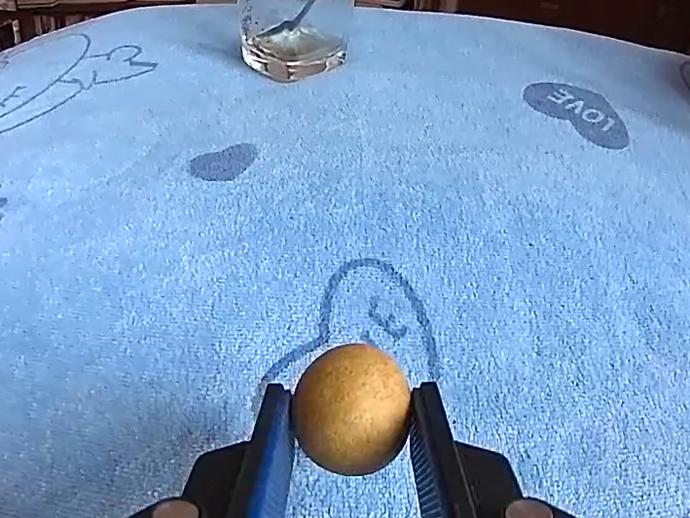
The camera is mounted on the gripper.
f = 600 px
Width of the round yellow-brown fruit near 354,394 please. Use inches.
Width-wise, the round yellow-brown fruit near 354,394 comes in at 0.9 inches.
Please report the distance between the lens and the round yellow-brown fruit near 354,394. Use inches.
The round yellow-brown fruit near 354,394 appears at a camera distance of 4.4 inches.
